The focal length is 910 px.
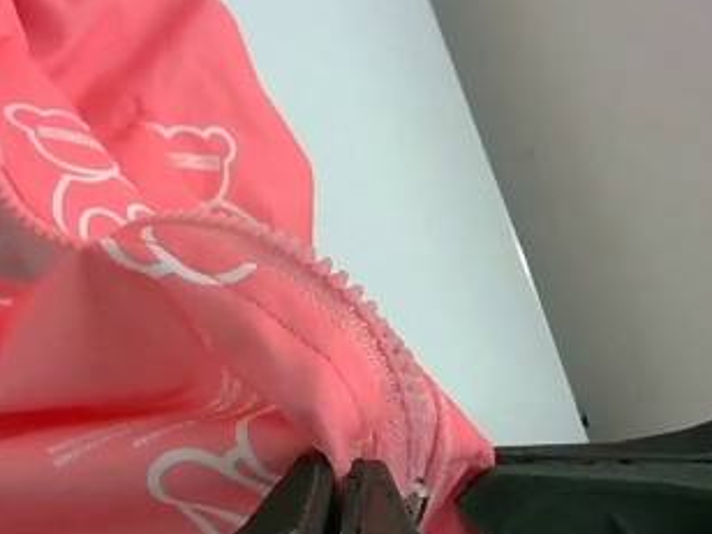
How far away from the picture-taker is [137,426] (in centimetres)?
16.8

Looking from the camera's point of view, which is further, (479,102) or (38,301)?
(479,102)

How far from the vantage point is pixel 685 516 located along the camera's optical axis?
0.623 ft

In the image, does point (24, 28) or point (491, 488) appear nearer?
point (491, 488)

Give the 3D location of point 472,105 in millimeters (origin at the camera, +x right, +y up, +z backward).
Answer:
(101, 138, -802)

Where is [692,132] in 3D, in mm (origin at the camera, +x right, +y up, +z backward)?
(257, 101, -700)

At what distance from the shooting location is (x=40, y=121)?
0.261 meters

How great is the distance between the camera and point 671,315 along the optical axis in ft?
2.369

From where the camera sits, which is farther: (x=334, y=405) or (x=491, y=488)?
(x=491, y=488)

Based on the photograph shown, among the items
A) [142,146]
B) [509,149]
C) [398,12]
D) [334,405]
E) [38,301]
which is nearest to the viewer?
[334,405]

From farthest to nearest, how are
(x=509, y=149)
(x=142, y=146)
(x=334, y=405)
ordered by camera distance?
(x=509, y=149) → (x=142, y=146) → (x=334, y=405)

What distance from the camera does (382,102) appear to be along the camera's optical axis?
599mm

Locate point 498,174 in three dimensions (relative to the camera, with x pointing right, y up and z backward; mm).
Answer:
(123, 78, -795)

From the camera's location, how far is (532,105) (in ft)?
2.529

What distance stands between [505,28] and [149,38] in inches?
20.31

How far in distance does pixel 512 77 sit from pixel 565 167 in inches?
3.51

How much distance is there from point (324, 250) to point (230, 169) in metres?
0.178

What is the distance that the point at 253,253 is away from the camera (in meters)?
0.157

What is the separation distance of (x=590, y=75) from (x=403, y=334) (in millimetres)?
336

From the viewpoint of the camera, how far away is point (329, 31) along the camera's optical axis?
0.575 metres

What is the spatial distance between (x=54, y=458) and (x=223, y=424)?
0.036 m

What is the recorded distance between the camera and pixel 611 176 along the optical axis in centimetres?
73.9
